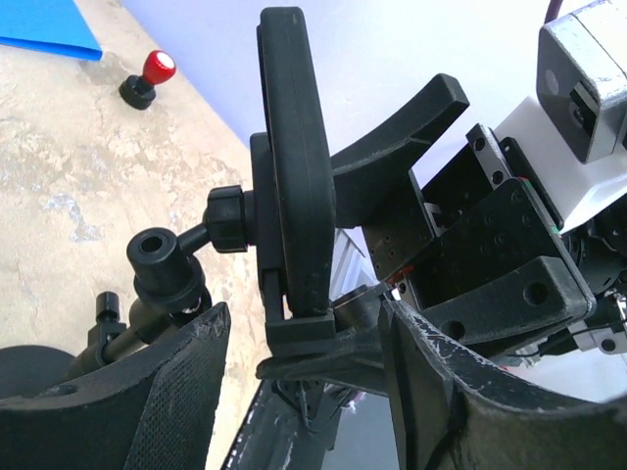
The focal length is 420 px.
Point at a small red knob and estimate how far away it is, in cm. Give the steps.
Location: (160, 66)
Edges: (146, 80), (169, 57)
Size in the image = √((169 - 146)² + (80 - 57)²) = 33 px
Real size ≈ 4.1 cm
Distance from the camera = focal length · real size / size in the image = 420 · 4.1 / 33 = 52.2 cm
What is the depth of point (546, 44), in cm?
14.6
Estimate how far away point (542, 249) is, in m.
0.16
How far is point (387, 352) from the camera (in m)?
0.14
